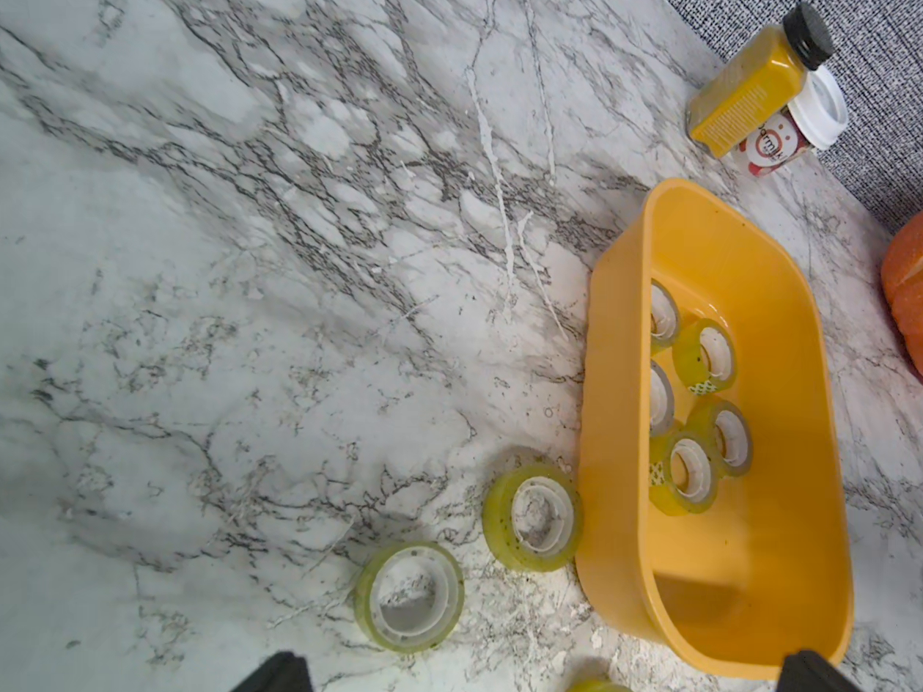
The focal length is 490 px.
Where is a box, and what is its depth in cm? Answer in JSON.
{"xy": [755, 520], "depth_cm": 31.7}
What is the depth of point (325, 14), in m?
0.25
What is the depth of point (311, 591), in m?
0.18
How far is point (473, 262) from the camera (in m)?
0.26
